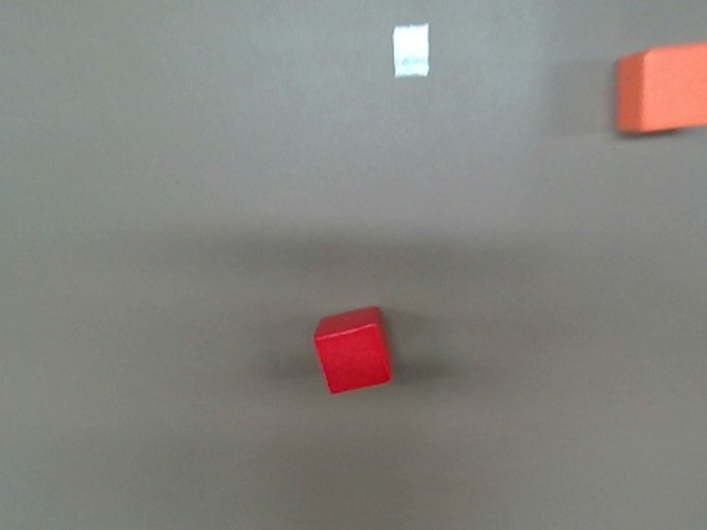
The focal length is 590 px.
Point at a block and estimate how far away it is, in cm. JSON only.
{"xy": [668, 86], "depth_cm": 37.8}
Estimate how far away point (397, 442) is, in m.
0.518
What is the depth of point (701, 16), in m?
0.403
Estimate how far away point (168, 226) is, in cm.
45.6
